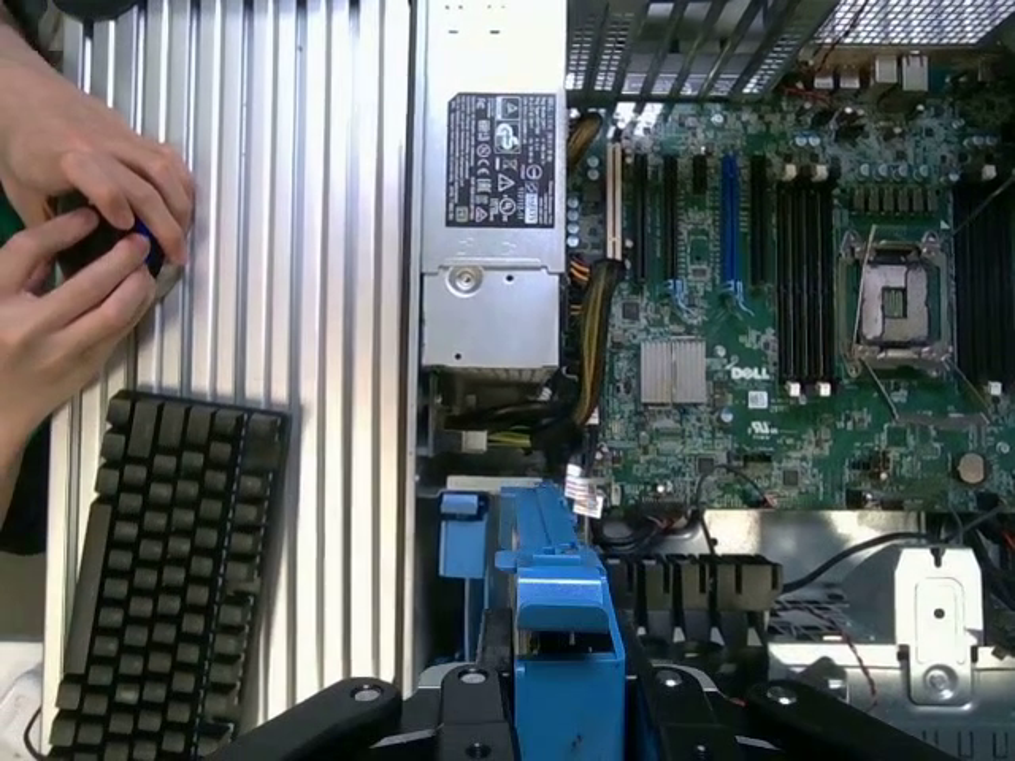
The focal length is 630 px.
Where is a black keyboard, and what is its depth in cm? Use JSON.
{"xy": [187, 482], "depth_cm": 41.1}
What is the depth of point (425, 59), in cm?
28.8
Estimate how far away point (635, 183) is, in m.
0.423
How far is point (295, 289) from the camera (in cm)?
45.5
